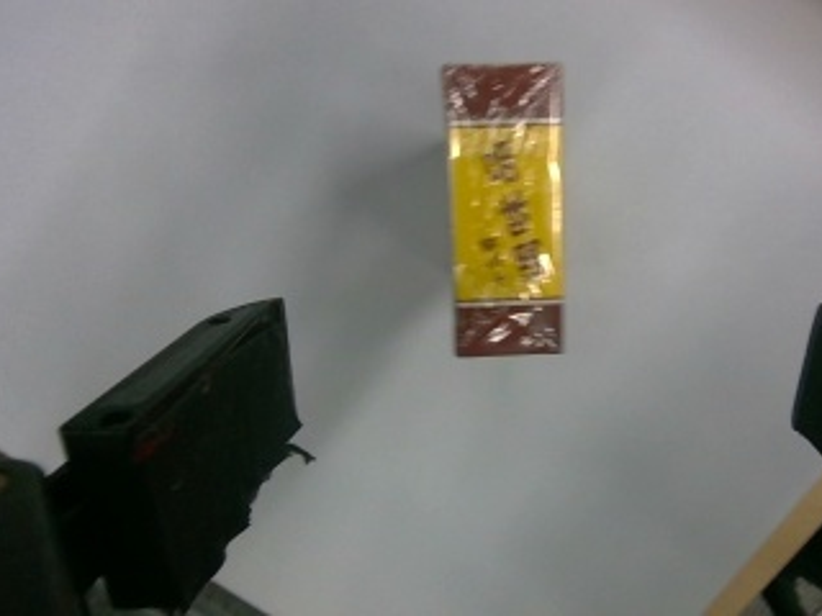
Operator: What would you say the width of the box is?
(A) 0.9 inches (B) 3.1 inches (C) 1.7 inches (D) 5.9 inches
Robot: A
Operator: How long do you think the box is?
(A) 2.3 inches (B) 1.3 inches (C) 4.1 inches (D) 7.5 inches
Robot: A
Operator: Let me know the depth of the box.
(A) 4.4 inches (B) 2.6 inches
Robot: A
